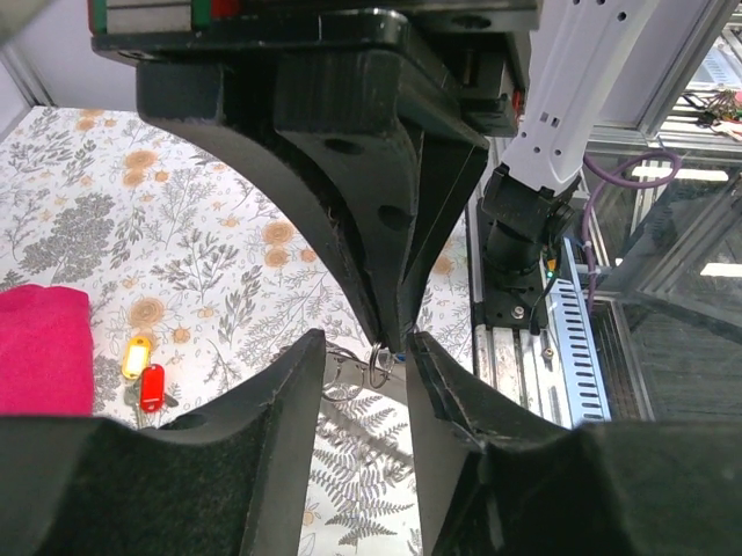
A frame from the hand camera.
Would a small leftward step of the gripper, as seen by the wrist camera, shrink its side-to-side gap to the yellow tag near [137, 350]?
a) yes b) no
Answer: a
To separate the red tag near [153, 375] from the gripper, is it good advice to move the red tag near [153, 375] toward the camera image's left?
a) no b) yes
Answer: b
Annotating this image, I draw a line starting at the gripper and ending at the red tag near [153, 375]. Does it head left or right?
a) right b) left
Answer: b
